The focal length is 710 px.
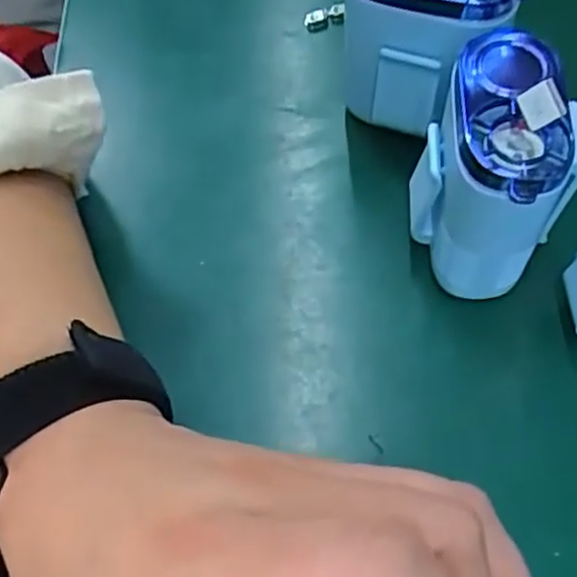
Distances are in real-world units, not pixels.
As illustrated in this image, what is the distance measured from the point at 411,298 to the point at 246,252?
7.5 centimetres

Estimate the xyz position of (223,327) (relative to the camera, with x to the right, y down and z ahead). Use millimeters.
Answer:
(-28, 17, 308)

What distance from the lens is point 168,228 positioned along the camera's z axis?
33.5 cm

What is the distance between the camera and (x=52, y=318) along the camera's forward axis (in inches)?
10.13

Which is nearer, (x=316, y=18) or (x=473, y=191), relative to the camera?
(x=473, y=191)

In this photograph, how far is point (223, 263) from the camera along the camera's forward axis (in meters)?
0.32

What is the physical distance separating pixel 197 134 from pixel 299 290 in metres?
0.10

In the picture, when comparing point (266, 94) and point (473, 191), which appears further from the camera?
point (266, 94)

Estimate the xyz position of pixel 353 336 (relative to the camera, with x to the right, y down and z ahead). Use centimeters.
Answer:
(2.7, 2.0, 29.2)

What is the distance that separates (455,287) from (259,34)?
0.19 metres

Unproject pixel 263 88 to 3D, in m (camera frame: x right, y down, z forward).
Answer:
(-0.012, -0.099, 0.362)

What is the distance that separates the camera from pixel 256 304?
0.31m

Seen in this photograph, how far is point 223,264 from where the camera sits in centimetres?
31.7

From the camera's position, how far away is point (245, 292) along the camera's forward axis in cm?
31.2

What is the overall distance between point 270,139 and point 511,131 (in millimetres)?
136

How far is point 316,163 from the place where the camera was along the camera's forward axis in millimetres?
336

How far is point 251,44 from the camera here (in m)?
0.38

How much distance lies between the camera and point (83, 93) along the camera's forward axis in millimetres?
269

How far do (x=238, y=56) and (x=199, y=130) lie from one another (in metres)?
0.06

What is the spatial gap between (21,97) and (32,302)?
0.238ft
